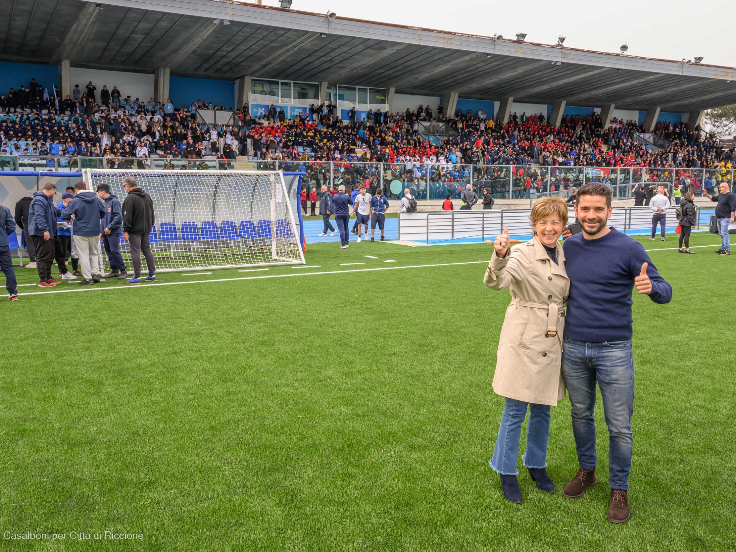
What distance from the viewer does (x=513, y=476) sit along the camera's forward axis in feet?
11.3

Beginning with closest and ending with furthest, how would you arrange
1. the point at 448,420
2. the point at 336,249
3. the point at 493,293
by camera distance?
the point at 448,420 < the point at 493,293 < the point at 336,249

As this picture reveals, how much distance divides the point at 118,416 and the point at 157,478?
1.16 m

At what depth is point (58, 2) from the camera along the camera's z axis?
74.9 ft

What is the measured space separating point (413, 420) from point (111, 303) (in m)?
6.21

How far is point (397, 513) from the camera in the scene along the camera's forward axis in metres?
3.28

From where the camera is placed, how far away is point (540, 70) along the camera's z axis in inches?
1419

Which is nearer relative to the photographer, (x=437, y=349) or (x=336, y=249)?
(x=437, y=349)

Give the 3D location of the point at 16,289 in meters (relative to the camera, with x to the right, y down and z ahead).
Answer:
(-5.78, 0.22, 9.35)

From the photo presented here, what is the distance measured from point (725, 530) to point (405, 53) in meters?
31.6

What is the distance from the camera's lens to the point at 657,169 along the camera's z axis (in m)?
27.5

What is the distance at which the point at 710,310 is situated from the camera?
27.4 ft

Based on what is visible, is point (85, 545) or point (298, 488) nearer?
point (85, 545)

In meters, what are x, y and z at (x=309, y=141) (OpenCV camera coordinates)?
(-3.29, -7.50, 32.04)

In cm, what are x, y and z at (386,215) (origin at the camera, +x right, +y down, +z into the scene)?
(83, -267, 2549)

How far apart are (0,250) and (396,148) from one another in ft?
90.3

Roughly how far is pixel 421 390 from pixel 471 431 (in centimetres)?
89

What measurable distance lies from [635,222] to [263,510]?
23.4 meters

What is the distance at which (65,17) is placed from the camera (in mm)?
24368

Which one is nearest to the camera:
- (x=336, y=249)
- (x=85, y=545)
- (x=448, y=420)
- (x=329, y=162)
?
(x=85, y=545)

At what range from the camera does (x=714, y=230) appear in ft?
50.2

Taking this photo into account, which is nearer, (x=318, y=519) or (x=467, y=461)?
(x=318, y=519)

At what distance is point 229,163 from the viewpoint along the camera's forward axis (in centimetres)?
2167
